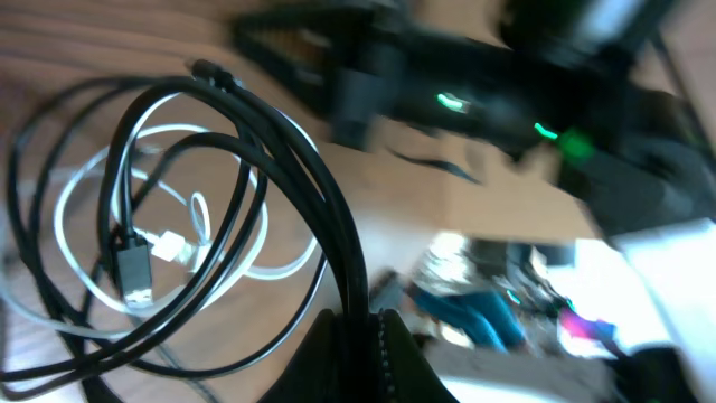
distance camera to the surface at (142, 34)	301 mm.
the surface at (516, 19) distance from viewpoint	187 mm.
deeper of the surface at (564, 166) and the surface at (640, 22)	The surface at (564, 166).
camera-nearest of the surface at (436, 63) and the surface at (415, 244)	The surface at (436, 63).
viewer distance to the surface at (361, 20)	187 mm.
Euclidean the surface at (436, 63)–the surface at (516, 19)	45 mm.
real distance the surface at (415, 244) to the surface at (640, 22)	653 mm.
